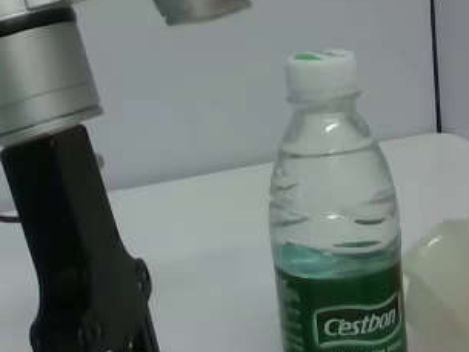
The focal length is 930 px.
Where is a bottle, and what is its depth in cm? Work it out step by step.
Pixel: (334, 202)
Edge pixels: (273, 251), (400, 239)
Size in pixels = √((400 - 273)² + (251 - 239)²) = 128 px
Real size ≈ 5.8 cm
Distance from the camera = focal length · real size / size in pixels = 930 · 5.8 / 128 = 42.1 cm
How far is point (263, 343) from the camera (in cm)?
54.4
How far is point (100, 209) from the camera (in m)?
0.394
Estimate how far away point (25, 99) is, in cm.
36.6
